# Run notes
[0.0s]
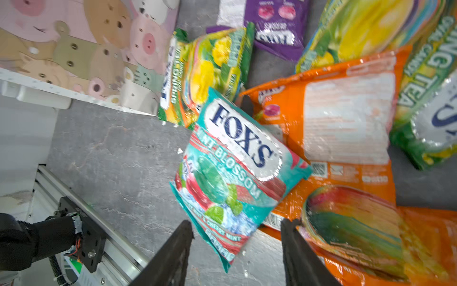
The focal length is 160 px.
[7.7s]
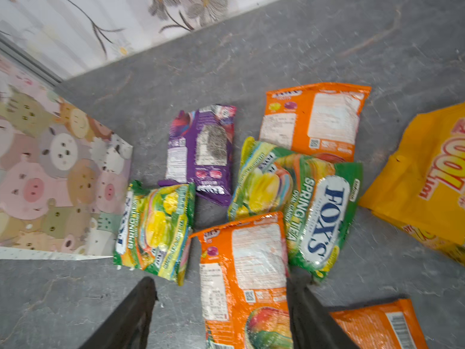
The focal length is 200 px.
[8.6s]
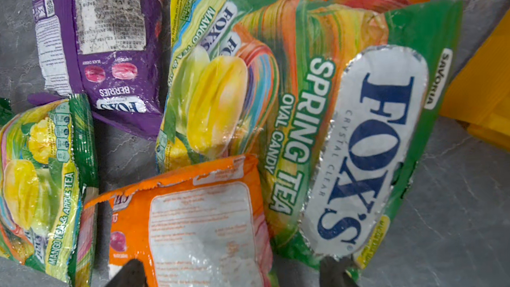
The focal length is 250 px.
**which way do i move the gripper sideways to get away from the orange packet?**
Right.

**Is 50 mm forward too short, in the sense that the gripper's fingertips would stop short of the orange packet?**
No.

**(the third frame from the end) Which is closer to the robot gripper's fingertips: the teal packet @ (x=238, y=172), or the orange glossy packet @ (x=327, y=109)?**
The teal packet.

